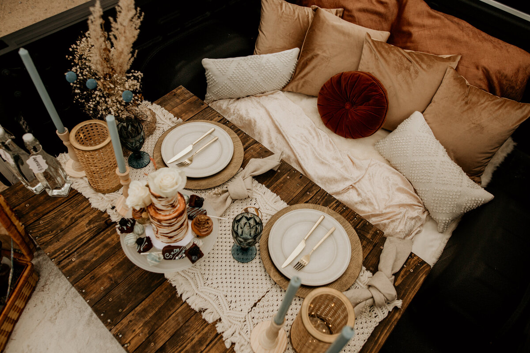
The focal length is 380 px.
Input: Grasp planning: width of the woven charger under plate at <305, 289>? Tell me briefly.
Output: Something like 0.3 metres.
Input: For a 0.55 metres opening, is the dessert platter narrow enough?
Output: Yes
Input: What's the camera depth reading for the tan velvet pillow at <329, 51>? Tell me briefly.
Output: I'd say 1.7 metres.
Input: what is distance between the white knobby throw pillow at <431, 171> and the woven charger under plate at <305, 289>
Tell me briefly.
Output: My estimate is 0.8 metres.
Input: For the dessert platter and the white knobby throw pillow at <431, 171>, which is farther from the camera? Tell me briefly.
Output: The white knobby throw pillow is the more distant one.
